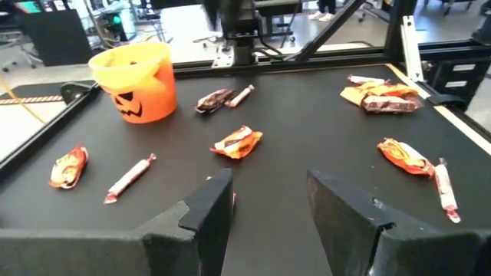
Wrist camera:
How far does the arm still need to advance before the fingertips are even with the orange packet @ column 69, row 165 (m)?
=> It's 0.228 meters.
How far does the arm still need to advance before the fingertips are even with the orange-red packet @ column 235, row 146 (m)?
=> It's 0.241 meters.
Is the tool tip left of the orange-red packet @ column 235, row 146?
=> no
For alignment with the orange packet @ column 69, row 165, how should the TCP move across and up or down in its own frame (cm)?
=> Move 27.1 centimeters to the left and 10.3 centimeters down.
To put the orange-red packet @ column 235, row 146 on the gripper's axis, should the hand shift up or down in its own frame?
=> It's down.
